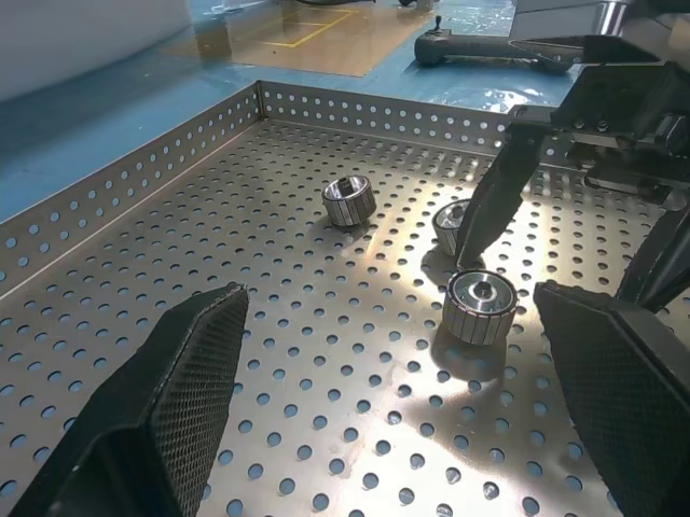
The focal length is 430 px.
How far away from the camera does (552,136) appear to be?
189mm

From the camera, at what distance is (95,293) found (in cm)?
25.5

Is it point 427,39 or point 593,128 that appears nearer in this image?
point 593,128

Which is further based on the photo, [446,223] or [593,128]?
[446,223]

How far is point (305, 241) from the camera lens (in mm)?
288

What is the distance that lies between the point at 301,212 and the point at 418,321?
0.433ft

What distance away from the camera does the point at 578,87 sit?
0.18 meters

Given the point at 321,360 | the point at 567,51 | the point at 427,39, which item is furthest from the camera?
the point at 427,39

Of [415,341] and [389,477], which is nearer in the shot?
[389,477]

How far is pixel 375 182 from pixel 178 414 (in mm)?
300

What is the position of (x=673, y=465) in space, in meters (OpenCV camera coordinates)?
(0.047, 0.030, 0.060)

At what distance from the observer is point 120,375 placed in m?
0.07

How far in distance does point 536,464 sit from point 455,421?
0.04m

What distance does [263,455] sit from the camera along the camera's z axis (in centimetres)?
17.7

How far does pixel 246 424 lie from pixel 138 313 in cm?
10.2

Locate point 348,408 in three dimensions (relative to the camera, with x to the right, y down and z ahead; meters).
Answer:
(0.001, 0.067, 0.192)

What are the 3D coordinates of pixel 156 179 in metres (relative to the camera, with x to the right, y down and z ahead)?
(-0.156, -0.068, 0.343)

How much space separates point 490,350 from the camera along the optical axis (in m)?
0.21

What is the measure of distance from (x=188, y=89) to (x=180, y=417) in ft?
1.83

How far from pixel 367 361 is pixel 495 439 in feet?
0.22

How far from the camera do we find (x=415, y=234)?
29.3 cm

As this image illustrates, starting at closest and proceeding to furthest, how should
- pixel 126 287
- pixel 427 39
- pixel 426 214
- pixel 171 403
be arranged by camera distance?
pixel 171 403 → pixel 126 287 → pixel 426 214 → pixel 427 39

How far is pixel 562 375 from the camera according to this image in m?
0.09
